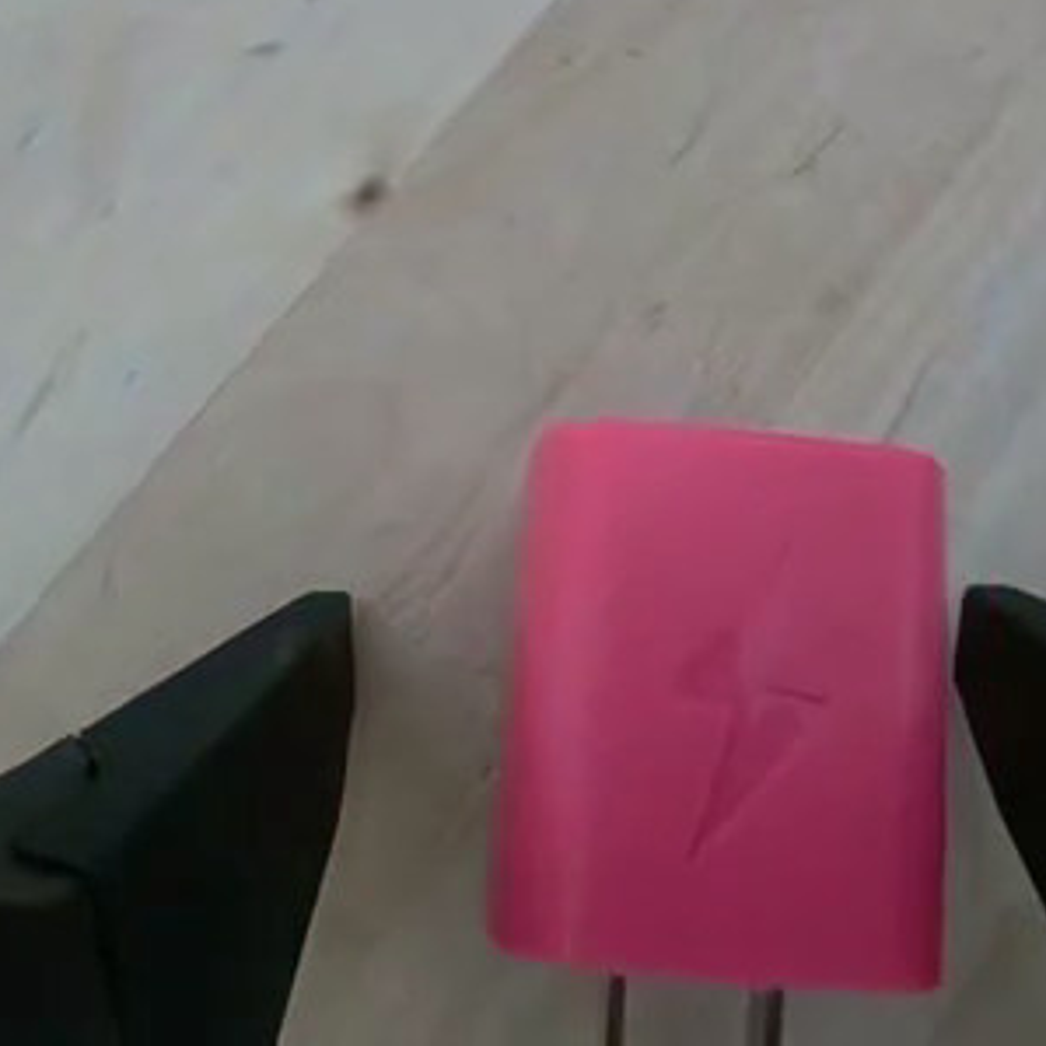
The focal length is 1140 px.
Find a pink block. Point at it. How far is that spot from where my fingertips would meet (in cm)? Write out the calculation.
Where the fingertips would meet: at (656, 627), depth ≈ 11.0 cm
Pink block: at (725, 704), depth ≈ 7.9 cm
Forward = object depth - fingertip depth = 7.9 - 11.0 = -3.1 cm
Right of the fingertips ≈ 0.2 cm
Down from the fingertips ≈ 0.0 cm
Distance = sqrt(forward^2 + right^2 + down^2) = sqrt((-3.1)^2 + 0.2^2 + 0.0^2) = 3.1 cm
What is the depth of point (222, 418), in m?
0.112
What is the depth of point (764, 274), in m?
0.117
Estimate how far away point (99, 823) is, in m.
0.063
